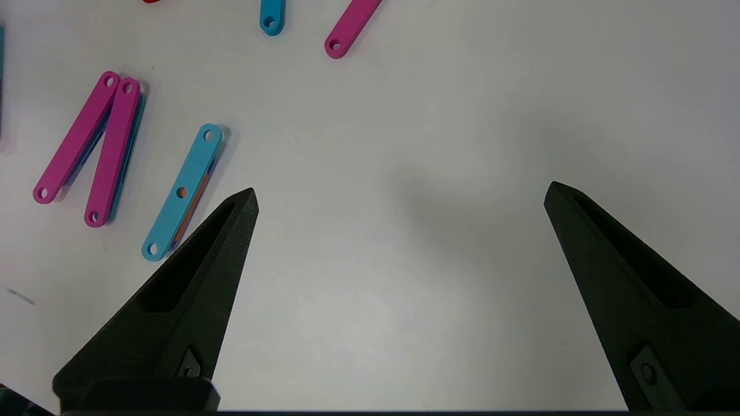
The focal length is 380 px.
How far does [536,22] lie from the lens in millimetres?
275

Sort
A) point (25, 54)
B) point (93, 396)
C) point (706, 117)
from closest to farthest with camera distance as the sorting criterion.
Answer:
1. point (93, 396)
2. point (706, 117)
3. point (25, 54)

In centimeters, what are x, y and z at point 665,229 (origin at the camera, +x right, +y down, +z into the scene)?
(19.3, 1.1, 24.6)

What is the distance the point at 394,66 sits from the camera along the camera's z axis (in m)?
0.290

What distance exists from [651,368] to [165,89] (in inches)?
14.49

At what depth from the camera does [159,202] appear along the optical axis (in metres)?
0.312

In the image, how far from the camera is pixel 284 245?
0.289 meters

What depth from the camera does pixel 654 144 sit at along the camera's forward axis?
25.3 cm

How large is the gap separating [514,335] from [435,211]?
0.330 ft

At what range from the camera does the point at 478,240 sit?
0.265 metres

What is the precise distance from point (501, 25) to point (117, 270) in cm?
36.4

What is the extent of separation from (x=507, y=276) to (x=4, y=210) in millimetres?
438

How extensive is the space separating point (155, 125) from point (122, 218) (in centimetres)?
8.4

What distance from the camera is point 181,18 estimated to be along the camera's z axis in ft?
1.074

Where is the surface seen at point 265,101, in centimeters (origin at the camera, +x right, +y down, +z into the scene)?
(-8.8, -9.1, 30.5)

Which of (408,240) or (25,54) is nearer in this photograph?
(408,240)

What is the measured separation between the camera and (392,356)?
26.6 centimetres

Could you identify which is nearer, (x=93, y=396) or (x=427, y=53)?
(x=93, y=396)

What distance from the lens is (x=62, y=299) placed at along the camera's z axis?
0.320 metres

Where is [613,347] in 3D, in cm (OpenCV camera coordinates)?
(6.0, 3.4, 9.3)

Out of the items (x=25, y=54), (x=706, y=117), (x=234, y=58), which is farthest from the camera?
(x=25, y=54)

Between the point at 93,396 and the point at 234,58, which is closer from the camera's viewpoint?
the point at 93,396

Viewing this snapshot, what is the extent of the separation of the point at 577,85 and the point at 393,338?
0.223 metres
